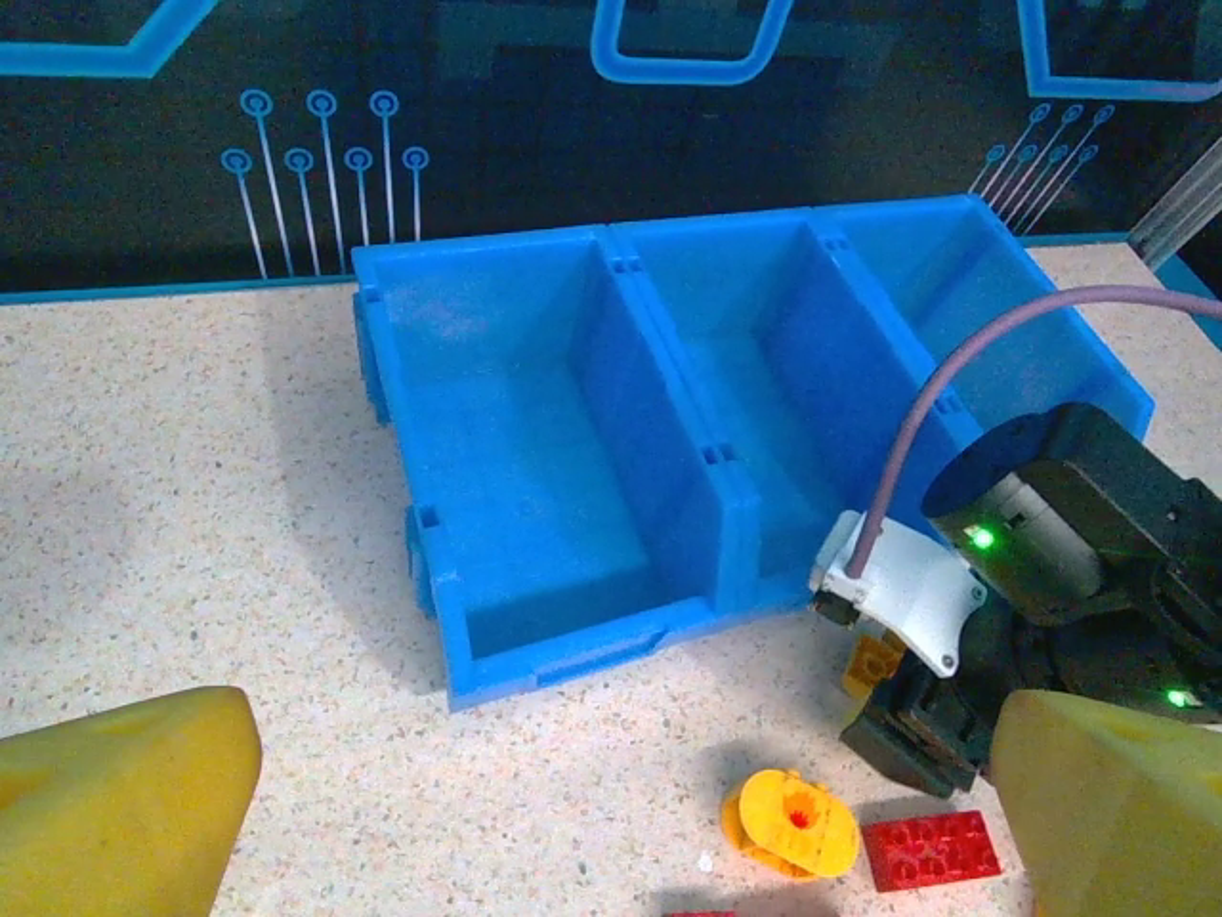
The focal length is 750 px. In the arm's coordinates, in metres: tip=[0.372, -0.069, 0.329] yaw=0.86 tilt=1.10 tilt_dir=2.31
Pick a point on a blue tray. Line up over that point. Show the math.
Blue tray: pixel (642, 411)
Going straight down, the gripper lands at: (475, 908)
Offset right in the image ≈ 0.064 m
Offset up in the image ≈ 0.245 m
Image right, in the arm's axes = (cos(yaw), sin(yaw)) = (cos(0.86), sin(0.86)) = (0.652, 0.758)
Image up, in the arm's axes = (-sin(yaw), cos(yaw)) = (-0.758, 0.652)
Move = offset right × image right + offset up × image up = 0.064 × (0.652, 0.758) + 0.245 × (-0.758, 0.652) = (-0.144, 0.208) m
New position = tip + move = (0.372, -0.069) + (-0.144, 0.208) = (0.228, 0.139) m
Distance to move = √((-0.144)² + 0.208²) = 0.253 m
Lined up already (within 0.02 m)? 0.253 ≥ 0.02, so no
